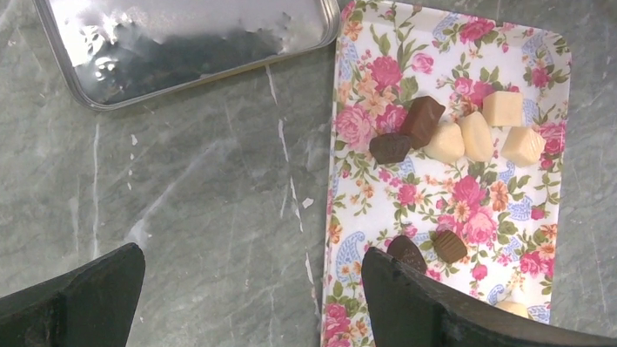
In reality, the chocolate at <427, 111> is 23mm wide.
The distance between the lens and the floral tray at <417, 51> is 291mm.
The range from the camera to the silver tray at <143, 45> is 242mm.
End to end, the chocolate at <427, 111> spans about 37mm.
